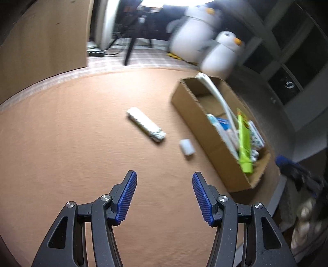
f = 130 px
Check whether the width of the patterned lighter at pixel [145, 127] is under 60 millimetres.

Yes

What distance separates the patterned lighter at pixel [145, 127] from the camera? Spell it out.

Two hundred twenty-two millimetres

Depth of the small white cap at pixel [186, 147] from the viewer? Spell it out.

Two hundred twenty-nine millimetres

